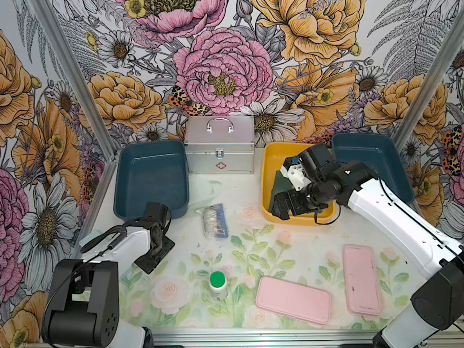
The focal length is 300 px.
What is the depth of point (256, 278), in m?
0.90
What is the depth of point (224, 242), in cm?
97.3
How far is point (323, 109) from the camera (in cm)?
112.5
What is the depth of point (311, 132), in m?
1.21
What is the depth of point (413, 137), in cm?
115.9
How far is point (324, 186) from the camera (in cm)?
59.6
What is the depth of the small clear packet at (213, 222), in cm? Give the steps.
Opposite edges: (208, 205), (218, 238)
Physical size ~ 12.1 cm
Apparent size = sqrt((218 - 208)**2 + (238 - 205)**2) = 34 px
Distance = focal length * physical size / apparent size = 300 * 12.1 / 34 = 106.8 cm
